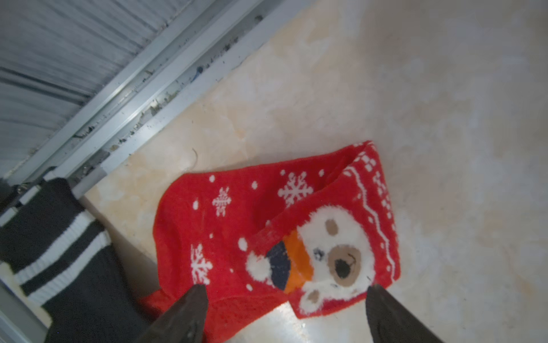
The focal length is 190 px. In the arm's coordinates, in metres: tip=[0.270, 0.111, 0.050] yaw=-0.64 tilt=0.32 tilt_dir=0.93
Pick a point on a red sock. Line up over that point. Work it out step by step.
Red sock: at (267, 237)
Spot straight below the gripper: (280, 281)
Gap right in the image ≈ -0.007 m
Gap up in the image ≈ 0.021 m
Image right, in the arm's axes = (cos(yaw), sin(yaw)) = (cos(-0.64), sin(-0.64)) = (0.802, -0.597)
Image up, in the arm's axes = (-sin(yaw), cos(yaw)) = (0.597, 0.802)
Move = gap right · image right + gap up · image up = -0.007 · (0.802, -0.597) + 0.021 · (0.597, 0.802) = (0.007, 0.021) m
Target = tip + move = (0.270, 0.111) + (0.007, 0.021) = (0.277, 0.132) m
Length of the move = √(0.007² + 0.021²) = 0.022 m
Lined up before the move (within 0.02 m)? 0.022 ≥ 0.02, so no
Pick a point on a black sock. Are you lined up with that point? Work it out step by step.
Black sock: at (59, 252)
Spot straight below the gripper: (280, 281)
Gap right in the image ≈ -0.157 m
Gap up in the image ≈ -0.002 m
Image right, in the arm's axes = (cos(yaw), sin(yaw)) = (cos(-0.64), sin(-0.64)) = (0.802, -0.597)
Image up, in the arm's axes = (-sin(yaw), cos(yaw)) = (0.597, 0.802)
Move = gap right · image right + gap up · image up = -0.157 · (0.802, -0.597) + (-0.002) · (0.597, 0.802) = (-0.127, 0.092) m
Target = tip + move = (0.270, 0.111) + (-0.127, 0.092) = (0.143, 0.203) m
Length of the move = √((-0.127)² + 0.092²) = 0.157 m
Lined up (within 0.02 m)? 0.157 ≥ 0.02, so no
